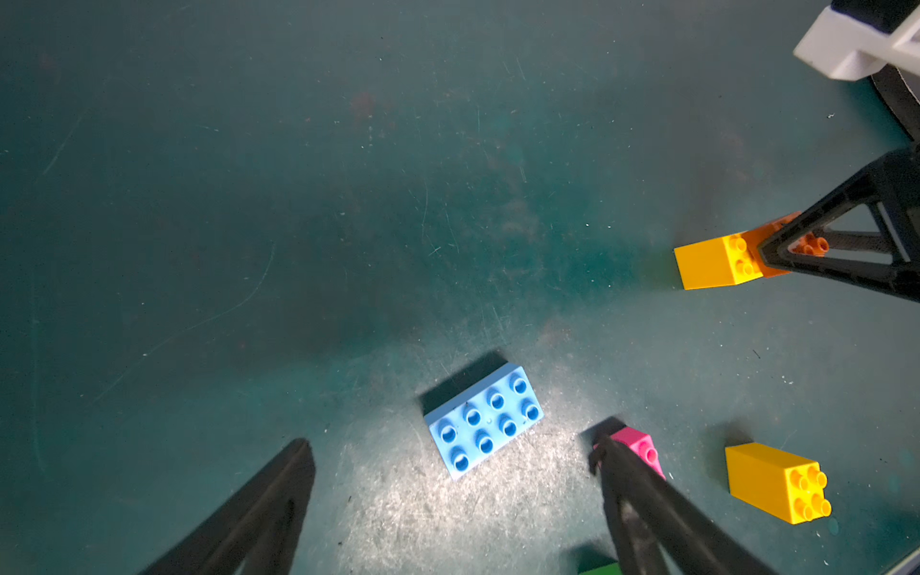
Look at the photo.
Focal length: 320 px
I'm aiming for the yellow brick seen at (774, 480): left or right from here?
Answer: right
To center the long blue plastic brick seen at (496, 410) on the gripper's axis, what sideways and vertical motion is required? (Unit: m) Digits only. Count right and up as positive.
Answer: (0.022, -0.052)
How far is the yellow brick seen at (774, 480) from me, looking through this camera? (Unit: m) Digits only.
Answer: 0.211
